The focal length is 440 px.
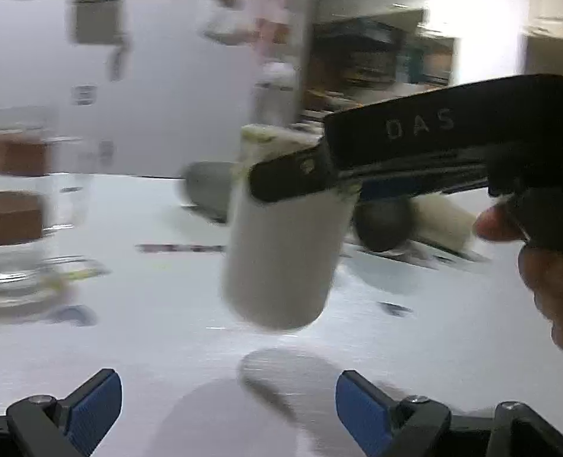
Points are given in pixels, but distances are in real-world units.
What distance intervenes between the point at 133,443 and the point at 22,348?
3.68 inches

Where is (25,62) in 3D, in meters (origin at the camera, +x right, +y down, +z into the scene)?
(-0.683, -0.481, 1.013)

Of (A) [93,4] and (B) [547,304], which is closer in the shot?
(B) [547,304]

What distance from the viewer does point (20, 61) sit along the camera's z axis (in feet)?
3.301

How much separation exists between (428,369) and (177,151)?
1135mm

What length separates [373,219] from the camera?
19.24 inches

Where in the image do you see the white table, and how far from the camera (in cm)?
(134, 333), 24.7 cm

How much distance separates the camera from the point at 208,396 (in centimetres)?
20.4

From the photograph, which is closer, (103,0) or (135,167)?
(103,0)

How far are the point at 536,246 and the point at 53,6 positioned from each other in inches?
49.97

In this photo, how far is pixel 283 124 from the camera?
4.532 feet

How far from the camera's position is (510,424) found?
3.17 inches

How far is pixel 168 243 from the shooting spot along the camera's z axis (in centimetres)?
40.8

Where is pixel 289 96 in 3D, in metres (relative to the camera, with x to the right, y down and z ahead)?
(0.032, -0.418, 1.358)

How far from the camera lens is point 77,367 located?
202 millimetres

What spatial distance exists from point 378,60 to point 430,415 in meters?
3.501

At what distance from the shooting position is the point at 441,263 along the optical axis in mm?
508

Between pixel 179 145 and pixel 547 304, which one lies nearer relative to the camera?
pixel 547 304
